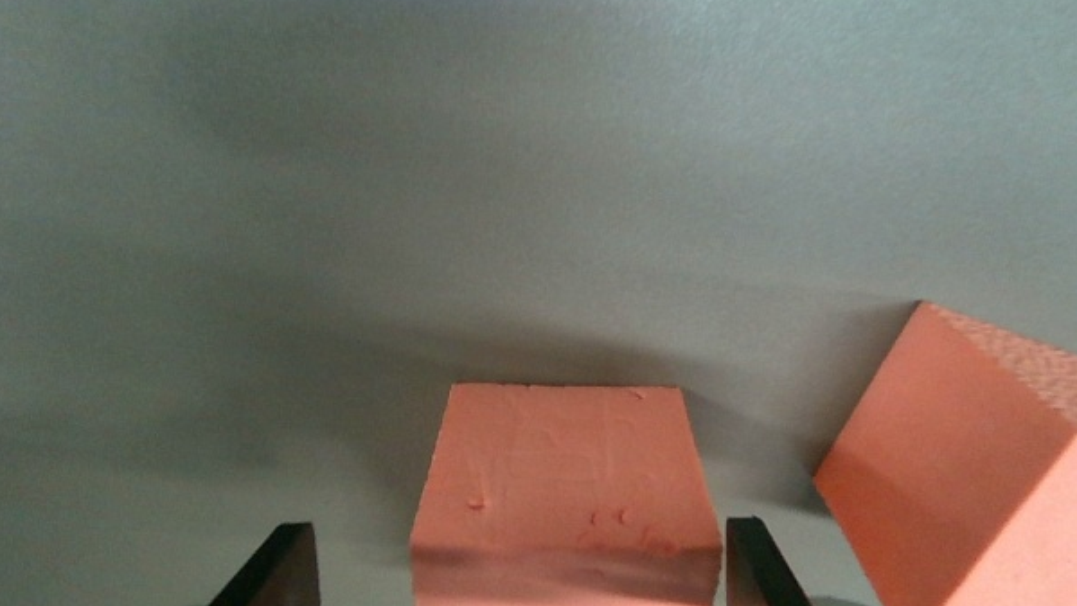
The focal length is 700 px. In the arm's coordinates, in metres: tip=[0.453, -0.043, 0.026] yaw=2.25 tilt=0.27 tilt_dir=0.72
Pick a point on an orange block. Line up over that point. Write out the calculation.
Orange block: pixel (560, 536)
Spot straight below the gripper: (522, 531)
Error right in the image ≈ 0.010 m
Error up in the image ≈ 0.017 m
Image right, in the arm's axes = (cos(yaw), sin(yaw)) = (cos(2.25), sin(2.25)) = (-0.628, 0.778)
Image up, in the arm's axes = (-sin(yaw), cos(yaw)) = (-0.778, -0.628)
Move = error right × image right + error up × image up = 0.010 × (-0.628, 0.778) + 0.017 × (-0.778, -0.628) = (-0.020, -0.003) m
New position = tip + move = (0.453, -0.043) + (-0.020, -0.003) = (0.433, -0.046) m
Distance to move = √((-0.020)² + (-0.003)²) = 0.02022 m
Lined up before the move (within 0.02 m)? 0.02022 ≥ 0.02, so no
